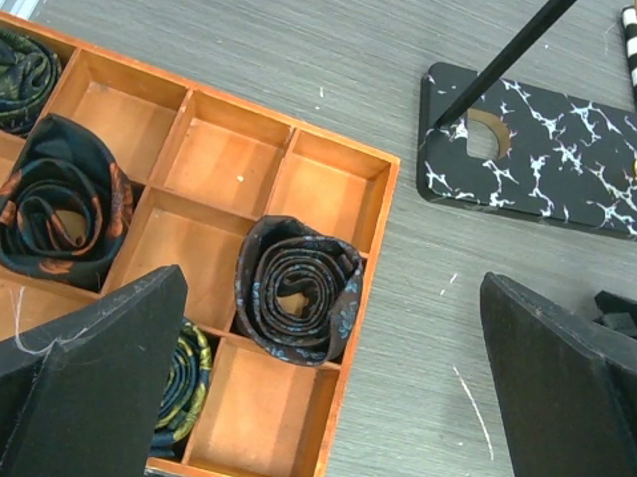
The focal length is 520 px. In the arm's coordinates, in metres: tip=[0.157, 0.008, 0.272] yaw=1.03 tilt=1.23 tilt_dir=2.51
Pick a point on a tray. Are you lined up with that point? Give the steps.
Tray: at (213, 162)
Where the gripper would land if lowered straight down: (255, 346)
Offset right in the image ≈ -0.036 m
Offset up in the image ≈ 0.152 m
Image right, in the arm's axes = (cos(yaw), sin(yaw)) = (cos(1.03), sin(1.03)) = (0.515, 0.857)
Image up, in the arm's axes = (-sin(yaw), cos(yaw)) = (-0.857, 0.515)
Move = offset right · image right + offset up · image up = -0.036 · (0.515, 0.857) + 0.152 · (-0.857, 0.515) = (-0.149, 0.047) m
New position = tip + move = (0.157, 0.008) + (-0.149, 0.047) = (0.008, 0.055) m
Distance to move = √((-0.149)² + 0.047²) = 0.156 m
Lined up (within 0.02 m)? 0.156 ≥ 0.02, so no
